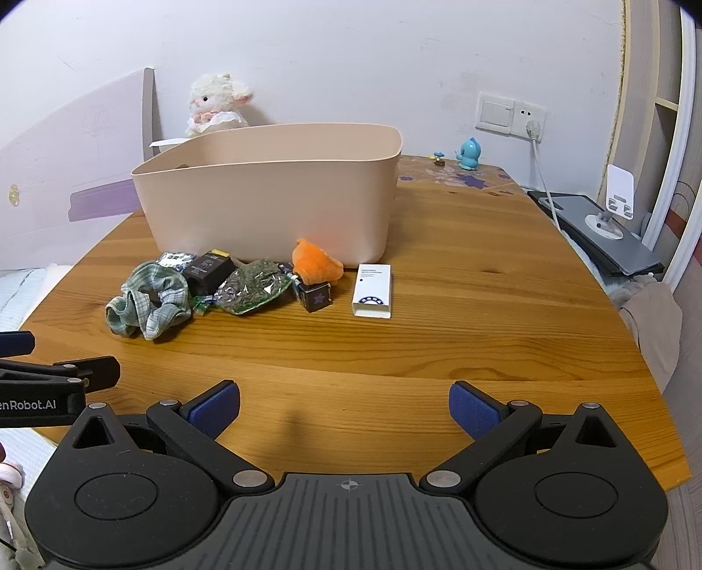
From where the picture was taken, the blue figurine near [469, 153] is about 613 mm away.
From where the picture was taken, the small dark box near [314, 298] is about 287 mm away.
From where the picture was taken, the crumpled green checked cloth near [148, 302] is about 252 mm away.
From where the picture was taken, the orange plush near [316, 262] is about 269 mm away.
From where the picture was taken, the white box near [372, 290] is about 291 mm away.
